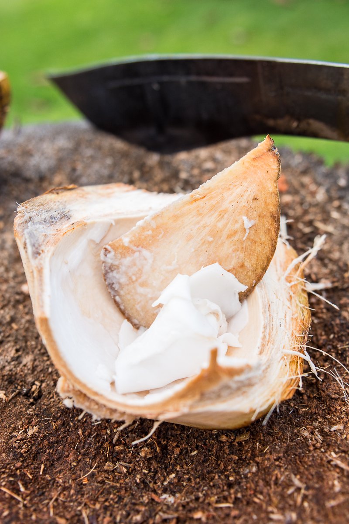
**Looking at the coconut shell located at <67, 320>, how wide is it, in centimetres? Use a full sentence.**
The real-world width of the coconut shell located at <67, 320> is close to 15.0 cm.

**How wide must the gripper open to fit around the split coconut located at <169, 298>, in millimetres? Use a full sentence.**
Width-wise, the split coconut located at <169, 298> comes in at 149 mm.

